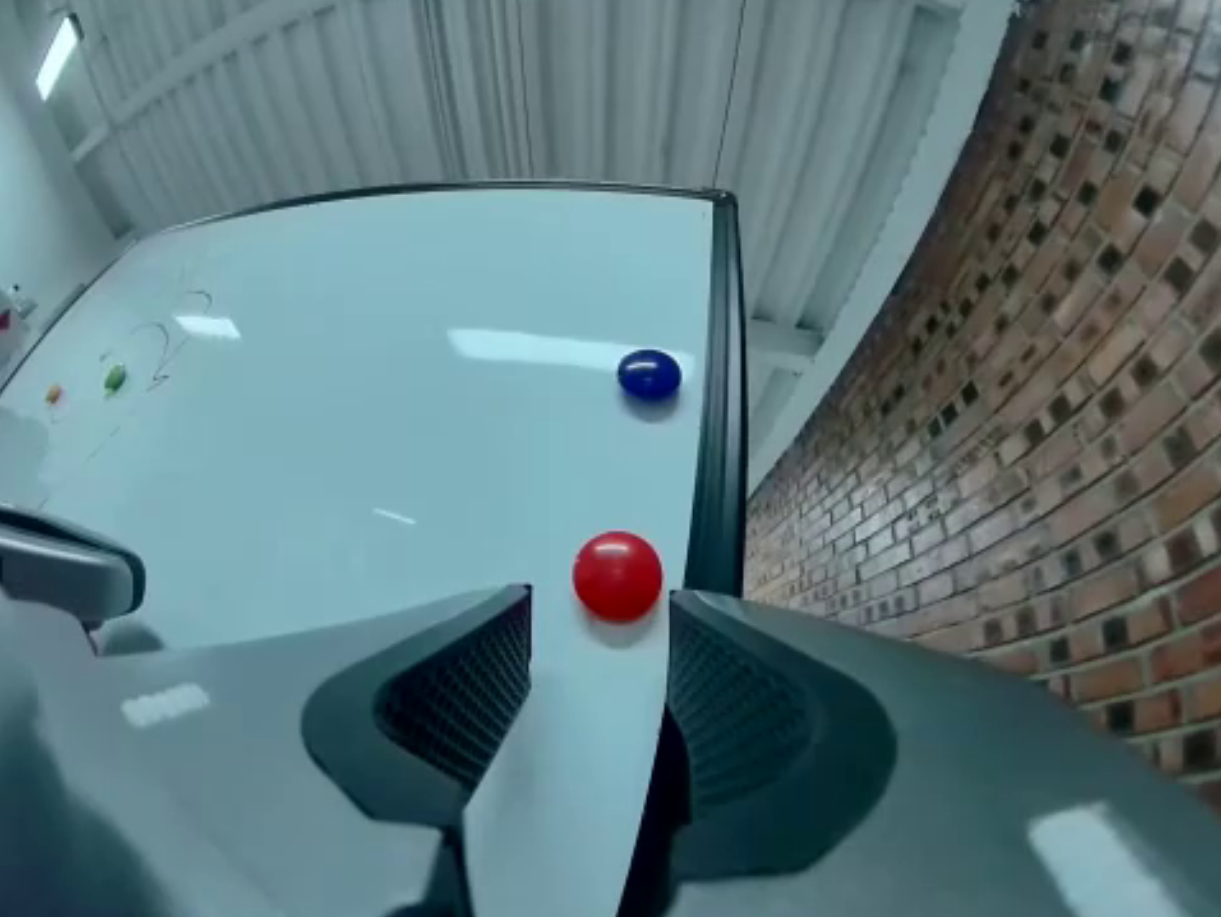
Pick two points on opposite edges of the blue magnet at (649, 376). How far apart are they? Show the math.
Actual span ≈ 2.9 cm
Endpoints: (616, 376), (680, 376)
Apparent span = 680 - 616 = 64 px
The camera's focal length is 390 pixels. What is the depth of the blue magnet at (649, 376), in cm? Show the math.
Distance = focal length · actual span / apparent span = 390 · 2.9 / 64 = 17.7 cm
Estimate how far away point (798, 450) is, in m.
1.577
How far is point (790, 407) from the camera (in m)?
1.765
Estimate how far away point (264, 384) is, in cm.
16.5
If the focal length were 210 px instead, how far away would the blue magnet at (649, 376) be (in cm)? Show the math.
Distance = focal length · actual span / apparent span = 210 · 2.9 / 64 = 9.5 cm
